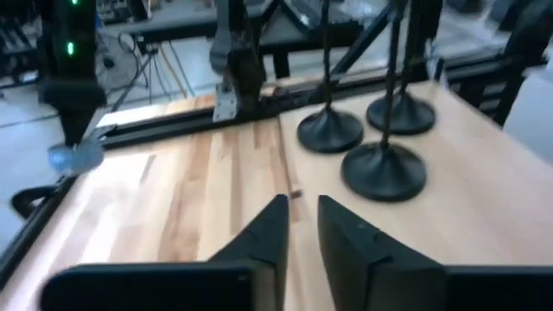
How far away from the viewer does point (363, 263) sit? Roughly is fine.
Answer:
6 cm.
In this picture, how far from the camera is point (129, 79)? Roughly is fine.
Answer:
321 cm.
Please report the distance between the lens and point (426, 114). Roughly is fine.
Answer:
28 cm.
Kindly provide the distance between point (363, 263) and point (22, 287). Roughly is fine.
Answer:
51 cm.
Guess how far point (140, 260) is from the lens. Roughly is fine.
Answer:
39 cm.
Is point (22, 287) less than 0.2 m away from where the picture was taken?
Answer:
No.
